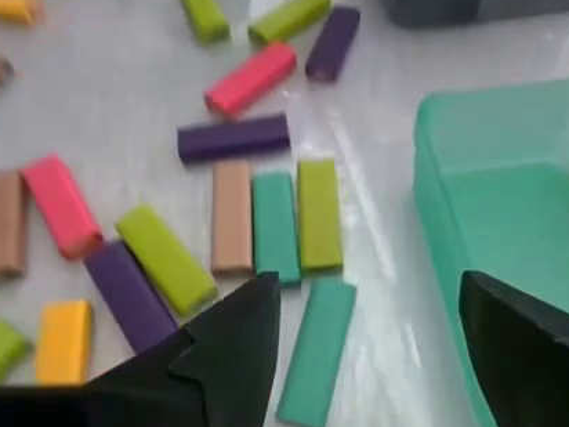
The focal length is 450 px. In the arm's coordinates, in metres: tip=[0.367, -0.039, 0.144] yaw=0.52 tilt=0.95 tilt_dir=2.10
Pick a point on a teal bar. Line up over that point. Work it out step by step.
Teal bar: pixel (315, 353)
Where the gripper would land: (348, 416)
Gap right in the picture ≈ -0.016 m
Gap up in the picture ≈ 0.028 m
Picture right, in the arm's axes = (cos(yaw), sin(yaw)) = (cos(0.52), sin(0.52)) = (0.868, 0.497)
Picture up, in the arm's axes = (-sin(yaw), cos(yaw)) = (-0.497, 0.868)
Move = gap right · picture right + gap up · picture up = -0.016 · (0.868, 0.497) + 0.028 · (-0.497, 0.868) = (-0.028, 0.016) m
New position = tip + move = (0.367, -0.039) + (-0.028, 0.016) = (0.339, -0.023) m
Length of the move = √((-0.028)² + 0.016²) = 0.032 m
Lined up already (within 0.02 m)? 0.032 ≥ 0.02, so no
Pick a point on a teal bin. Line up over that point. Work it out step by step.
Teal bin: pixel (517, 232)
Where the gripper would land: (348, 416)
Gap right in the picture ≈ 0.109 m
Gap up in the picture ≈ 0.106 m
Picture right, in the arm's axes = (cos(yaw), sin(yaw)) = (cos(0.52), sin(0.52)) = (0.868, 0.497)
Picture up, in the arm's axes = (-sin(yaw), cos(yaw)) = (-0.497, 0.868)
Move = gap right · picture right + gap up · picture up = 0.109 · (0.868, 0.497) + 0.106 · (-0.497, 0.868) = (0.042, 0.146) m
New position = tip + move = (0.367, -0.039) + (0.042, 0.146) = (0.409, 0.107) m
Length of the move = √(0.042² + 0.146²) = 0.152 m
Lined up already (within 0.02 m)? 0.152 ≥ 0.02, so no
